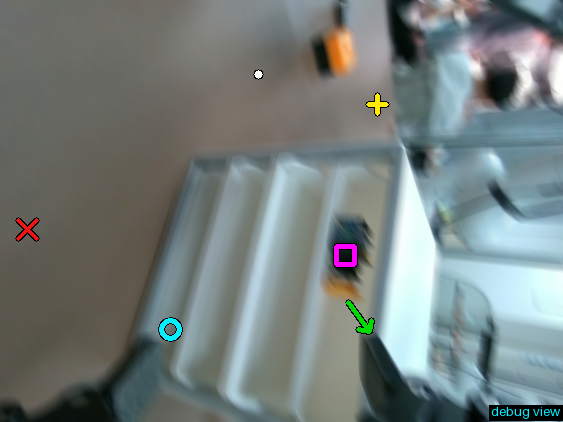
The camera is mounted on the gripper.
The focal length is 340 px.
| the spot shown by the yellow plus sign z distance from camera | 128.1 cm. |
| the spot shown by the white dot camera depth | 60.2 cm. |
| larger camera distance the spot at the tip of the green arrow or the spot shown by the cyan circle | The spot shown by the cyan circle. |
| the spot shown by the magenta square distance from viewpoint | 34.8 cm. |
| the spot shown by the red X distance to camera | 30.6 cm. |
